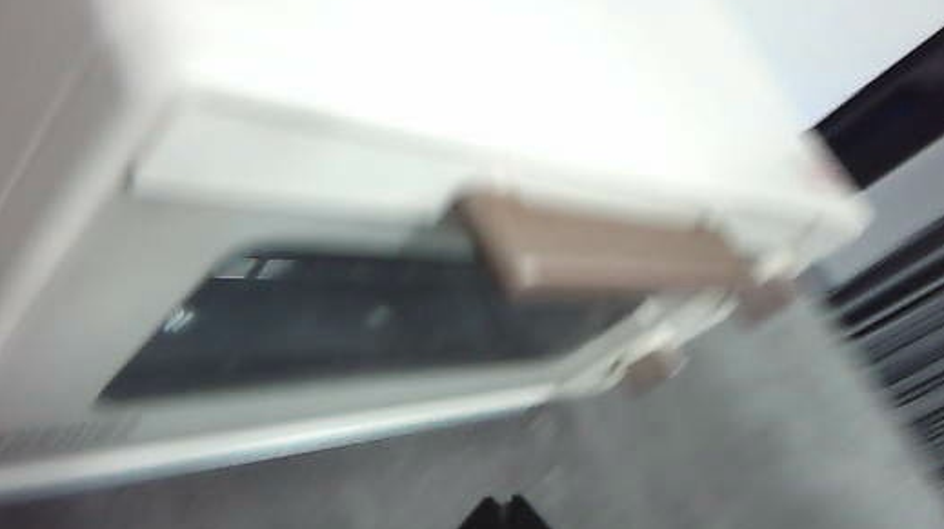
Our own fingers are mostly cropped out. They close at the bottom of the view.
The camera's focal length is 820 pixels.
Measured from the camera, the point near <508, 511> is 114 mm away.
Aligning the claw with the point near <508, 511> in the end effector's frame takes 1 mm to the left and 6 mm up.
